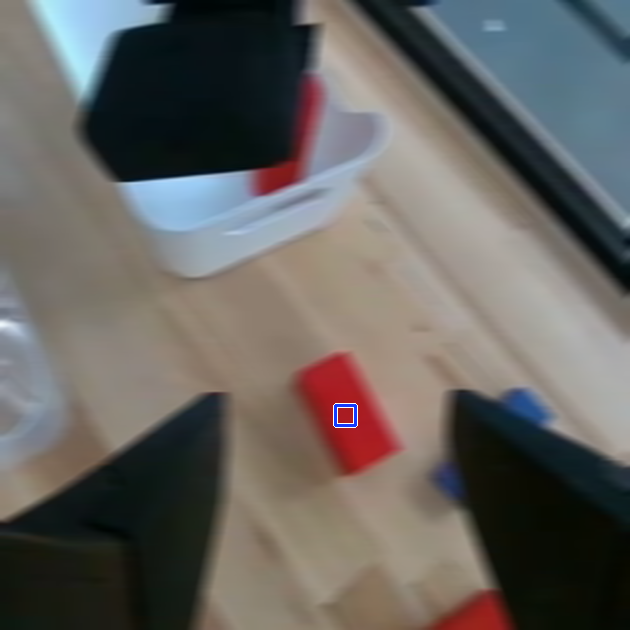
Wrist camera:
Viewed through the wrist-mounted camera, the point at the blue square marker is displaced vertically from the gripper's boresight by 9.8 centimeters down.
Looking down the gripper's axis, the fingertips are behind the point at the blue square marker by 16.7 centimeters.
